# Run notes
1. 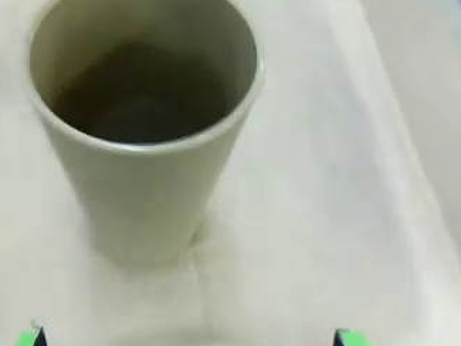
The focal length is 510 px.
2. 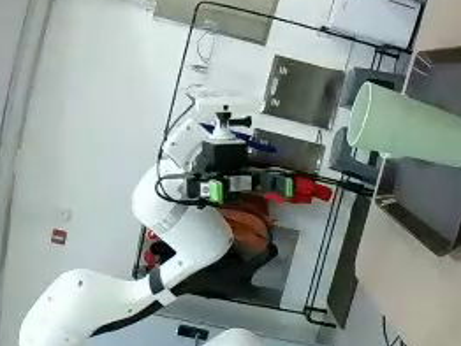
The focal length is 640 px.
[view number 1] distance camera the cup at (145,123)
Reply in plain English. Approximately 10.6 inches.
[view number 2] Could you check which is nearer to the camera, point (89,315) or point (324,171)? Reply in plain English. Point (89,315), it seems.
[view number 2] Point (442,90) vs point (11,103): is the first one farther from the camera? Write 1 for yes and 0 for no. 0
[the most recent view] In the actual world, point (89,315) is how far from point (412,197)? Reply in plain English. I get 23.1 inches.
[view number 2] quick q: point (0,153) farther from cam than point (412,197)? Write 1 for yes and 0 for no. 1
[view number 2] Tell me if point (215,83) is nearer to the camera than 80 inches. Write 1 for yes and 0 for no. 0
